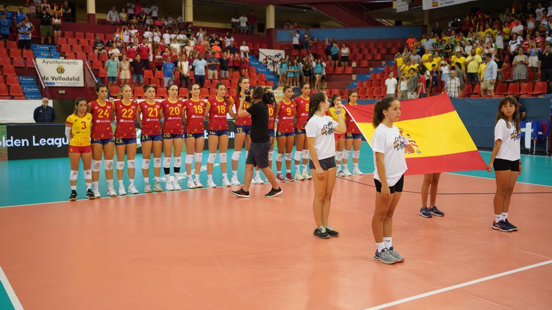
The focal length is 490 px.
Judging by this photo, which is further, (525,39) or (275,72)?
(275,72)

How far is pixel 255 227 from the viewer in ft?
24.4

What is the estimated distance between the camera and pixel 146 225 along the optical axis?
298 inches

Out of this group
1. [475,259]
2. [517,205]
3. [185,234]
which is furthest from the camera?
[517,205]

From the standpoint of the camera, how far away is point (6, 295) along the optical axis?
4867mm

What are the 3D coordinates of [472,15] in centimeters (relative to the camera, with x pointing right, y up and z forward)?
(1143, 812, 2867)

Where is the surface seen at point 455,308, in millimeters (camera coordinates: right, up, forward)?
(1634, -1405, 4488)

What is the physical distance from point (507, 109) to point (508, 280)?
9.23 feet

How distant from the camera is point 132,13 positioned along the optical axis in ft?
93.9

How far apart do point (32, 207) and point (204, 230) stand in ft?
12.2

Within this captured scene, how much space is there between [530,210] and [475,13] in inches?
892

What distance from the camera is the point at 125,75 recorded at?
21.2 m

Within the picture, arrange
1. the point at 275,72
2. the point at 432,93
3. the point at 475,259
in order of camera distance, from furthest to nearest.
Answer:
1. the point at 275,72
2. the point at 432,93
3. the point at 475,259

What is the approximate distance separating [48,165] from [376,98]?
611 inches

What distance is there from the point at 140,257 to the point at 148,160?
4567mm

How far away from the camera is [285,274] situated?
17.7 ft

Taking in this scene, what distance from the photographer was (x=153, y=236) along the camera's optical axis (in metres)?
6.98

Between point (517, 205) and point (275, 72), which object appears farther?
point (275, 72)

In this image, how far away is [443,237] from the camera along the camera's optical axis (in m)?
6.91

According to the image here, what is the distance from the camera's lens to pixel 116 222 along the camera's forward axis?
7.75m

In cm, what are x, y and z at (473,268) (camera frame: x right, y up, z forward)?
(223, -129, 558)

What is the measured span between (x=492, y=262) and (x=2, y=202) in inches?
336

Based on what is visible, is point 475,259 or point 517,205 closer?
point 475,259
